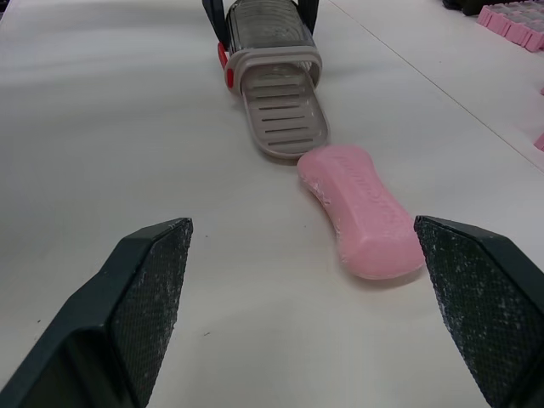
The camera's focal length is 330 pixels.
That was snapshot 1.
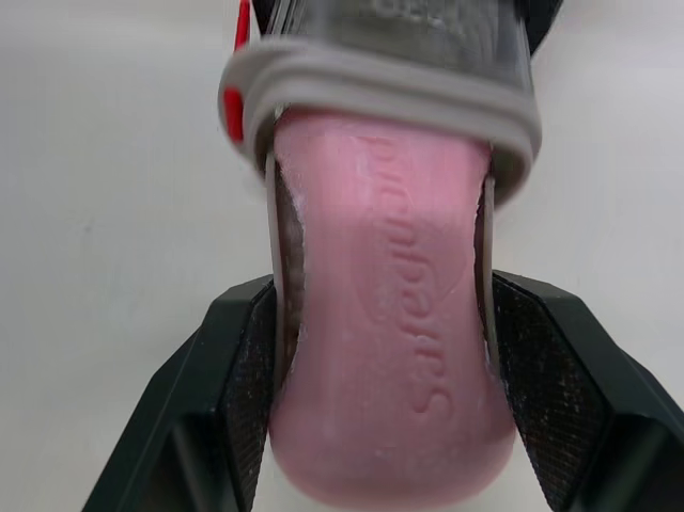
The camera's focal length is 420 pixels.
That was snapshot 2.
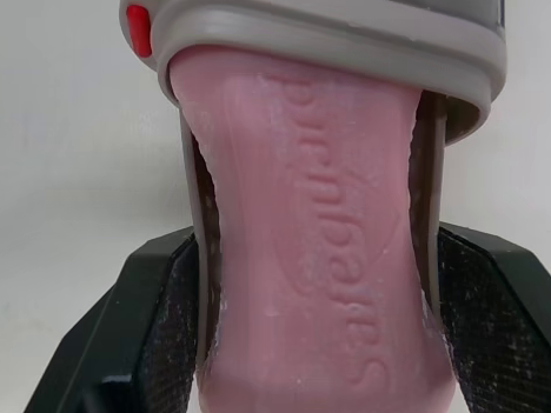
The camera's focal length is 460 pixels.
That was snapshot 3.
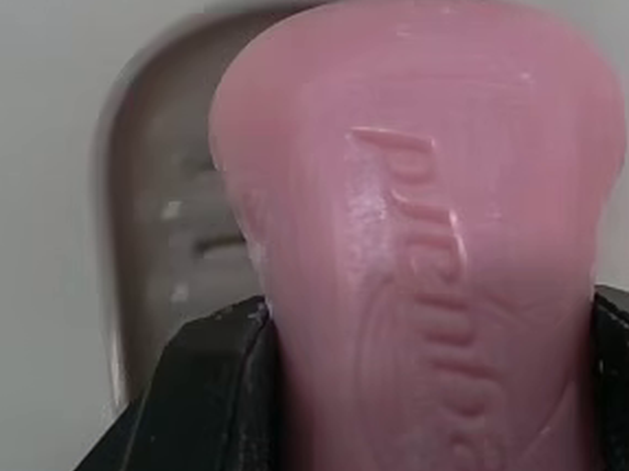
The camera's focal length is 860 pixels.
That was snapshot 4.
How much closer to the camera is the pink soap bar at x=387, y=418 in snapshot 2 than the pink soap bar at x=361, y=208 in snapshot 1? 10.1 cm.
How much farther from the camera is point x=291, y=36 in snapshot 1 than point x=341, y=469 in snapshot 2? 18.3 cm.
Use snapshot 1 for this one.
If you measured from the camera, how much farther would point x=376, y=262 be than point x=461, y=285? Approximately 8.5 cm.
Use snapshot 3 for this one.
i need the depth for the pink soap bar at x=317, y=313 Approximately 7.7 cm.
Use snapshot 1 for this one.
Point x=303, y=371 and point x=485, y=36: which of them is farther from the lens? Point x=485, y=36.
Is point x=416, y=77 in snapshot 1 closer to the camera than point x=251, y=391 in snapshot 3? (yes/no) No.
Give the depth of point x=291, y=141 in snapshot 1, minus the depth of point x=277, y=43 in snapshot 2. 16.1 cm.
